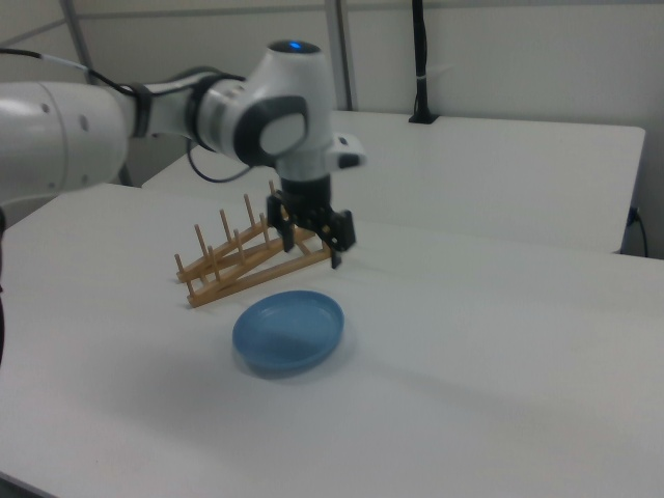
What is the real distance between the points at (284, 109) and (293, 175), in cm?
12.6
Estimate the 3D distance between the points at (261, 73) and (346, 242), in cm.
28.1
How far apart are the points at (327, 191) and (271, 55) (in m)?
0.215
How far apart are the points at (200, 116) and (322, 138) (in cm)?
16.4
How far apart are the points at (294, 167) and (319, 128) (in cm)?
6.4
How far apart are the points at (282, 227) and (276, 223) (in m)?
0.017
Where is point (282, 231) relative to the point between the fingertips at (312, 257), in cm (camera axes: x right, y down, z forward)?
-4.7, -4.1, -1.3
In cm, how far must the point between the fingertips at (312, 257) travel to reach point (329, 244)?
6.7
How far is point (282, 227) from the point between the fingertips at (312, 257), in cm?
6.9
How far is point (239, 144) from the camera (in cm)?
75.4
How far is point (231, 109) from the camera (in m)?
0.748
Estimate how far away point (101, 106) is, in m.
0.607
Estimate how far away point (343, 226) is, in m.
0.915
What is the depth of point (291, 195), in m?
0.899
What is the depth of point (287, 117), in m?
0.766
